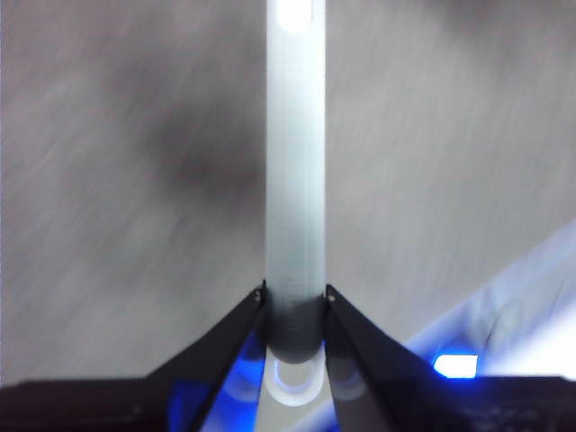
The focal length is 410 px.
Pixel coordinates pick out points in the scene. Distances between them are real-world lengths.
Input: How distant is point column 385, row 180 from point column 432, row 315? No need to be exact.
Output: 0.10 meters
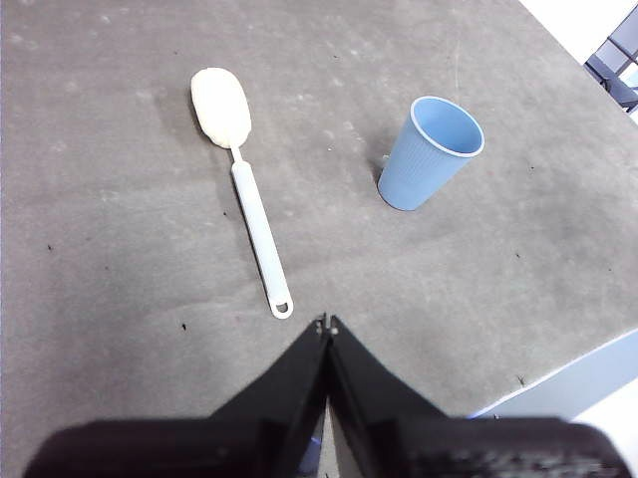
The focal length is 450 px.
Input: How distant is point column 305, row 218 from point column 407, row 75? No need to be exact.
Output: 0.35 meters
